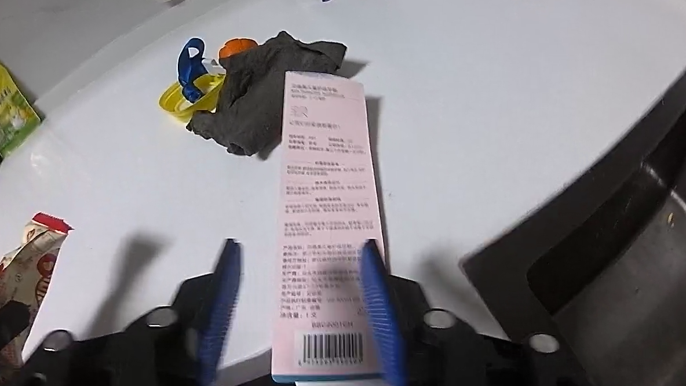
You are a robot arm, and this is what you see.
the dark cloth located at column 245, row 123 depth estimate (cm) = 26.4
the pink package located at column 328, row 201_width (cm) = 5.4
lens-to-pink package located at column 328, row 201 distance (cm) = 19.4
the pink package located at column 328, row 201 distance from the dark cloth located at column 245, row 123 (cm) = 10.5
